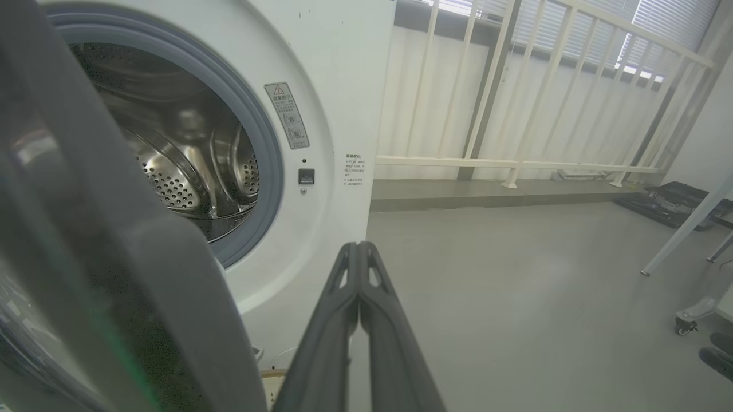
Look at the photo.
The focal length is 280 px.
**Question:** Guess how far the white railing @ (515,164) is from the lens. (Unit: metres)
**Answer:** Around 1.51 meters.

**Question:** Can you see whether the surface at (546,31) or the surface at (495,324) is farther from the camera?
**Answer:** The surface at (546,31) is the more distant one.

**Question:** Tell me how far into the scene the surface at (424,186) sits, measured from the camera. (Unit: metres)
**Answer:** 1.50 meters.

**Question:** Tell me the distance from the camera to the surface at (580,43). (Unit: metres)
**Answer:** Looks like 1.26 meters.

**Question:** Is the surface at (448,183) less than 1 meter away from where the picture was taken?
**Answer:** no

